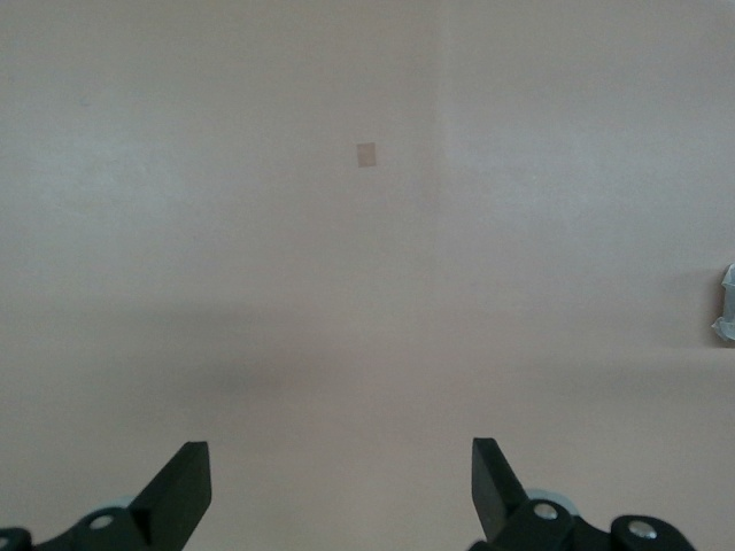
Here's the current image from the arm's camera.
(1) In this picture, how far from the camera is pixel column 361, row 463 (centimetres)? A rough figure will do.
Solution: Around 61 cm.
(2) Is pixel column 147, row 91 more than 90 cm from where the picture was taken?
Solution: No.
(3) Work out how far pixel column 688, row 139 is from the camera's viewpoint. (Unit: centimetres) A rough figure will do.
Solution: Around 56 cm.
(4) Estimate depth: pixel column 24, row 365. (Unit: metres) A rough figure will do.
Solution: Around 0.61 m.
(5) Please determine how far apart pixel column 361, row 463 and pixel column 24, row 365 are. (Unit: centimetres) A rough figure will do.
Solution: Around 48 cm.
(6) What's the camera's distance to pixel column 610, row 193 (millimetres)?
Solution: Around 571 mm.
